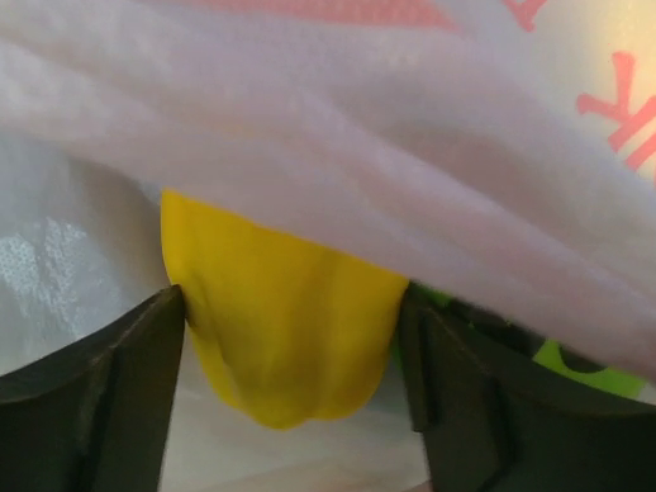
**Pixel column 77, row 246 or pixel column 201, row 271: which one is farther away from the camera?**
pixel column 77, row 246

**Pixel column 29, row 178 or pixel column 343, row 299: which one is farther away from the camera?**
pixel column 29, row 178

**Pixel column 22, row 143 or pixel column 58, row 468: which one is farther away from the camera?**
pixel column 22, row 143

**At what distance from the camera does pixel column 436, row 457 appear? Give it in inches. A rough figure will do. Just the number.**
5

**Please compute the straight-line distance between pixel column 77, row 246 and pixel column 58, row 468. Give it in inches. A rough figure will do. Just the number.**
5

**Between pixel column 201, row 271 and pixel column 22, row 143, how far is it? Give it in inches. A rough figure will do. Just the number.**
4

